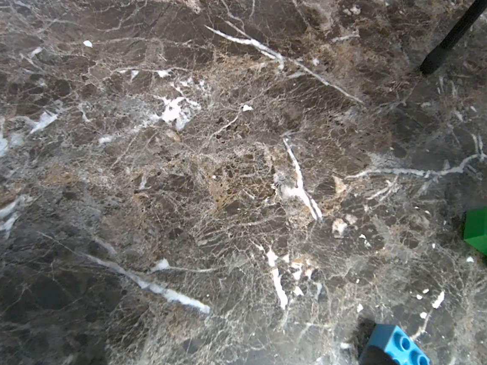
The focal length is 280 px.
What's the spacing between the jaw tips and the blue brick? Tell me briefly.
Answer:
I'd put it at 6.1 in.
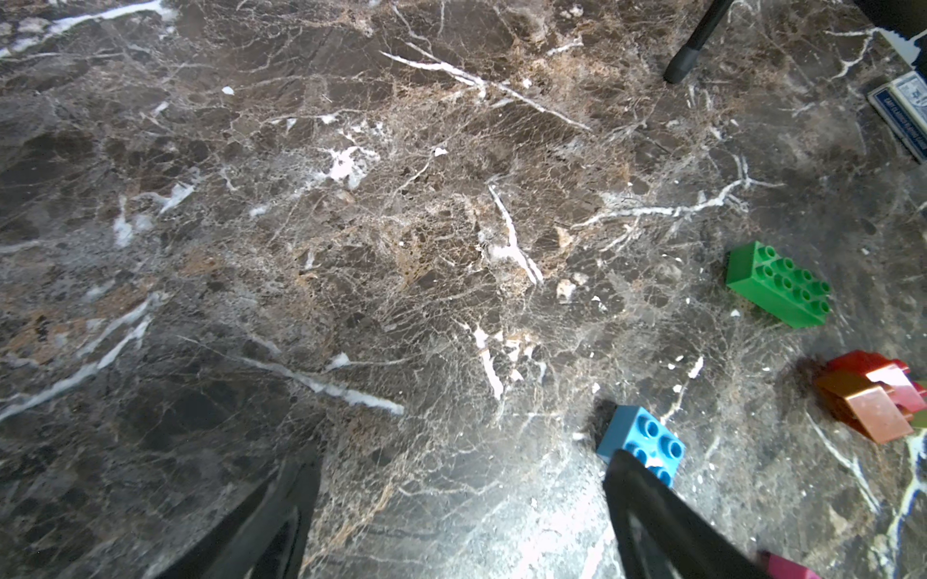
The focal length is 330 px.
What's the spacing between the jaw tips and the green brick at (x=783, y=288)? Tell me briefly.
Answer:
I'd put it at 10.6 in.
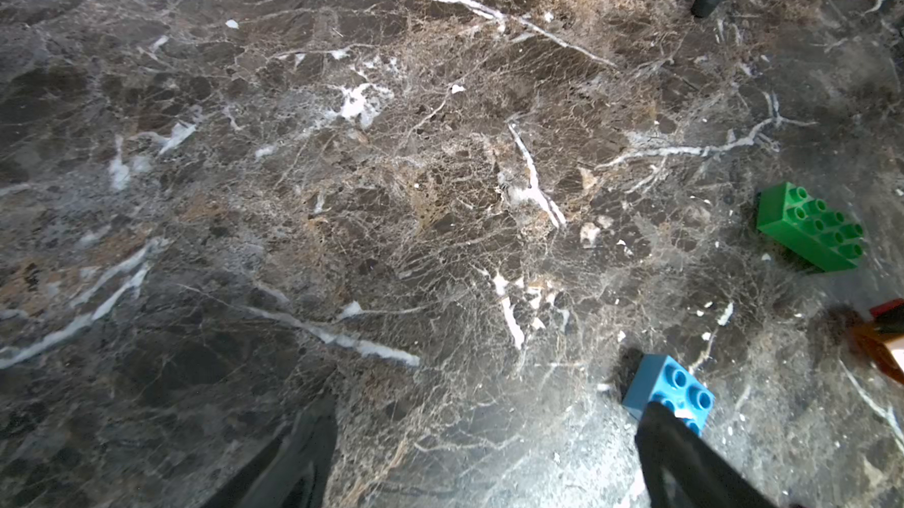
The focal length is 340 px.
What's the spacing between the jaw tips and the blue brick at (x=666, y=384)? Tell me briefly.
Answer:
I'd put it at 5.1 in.
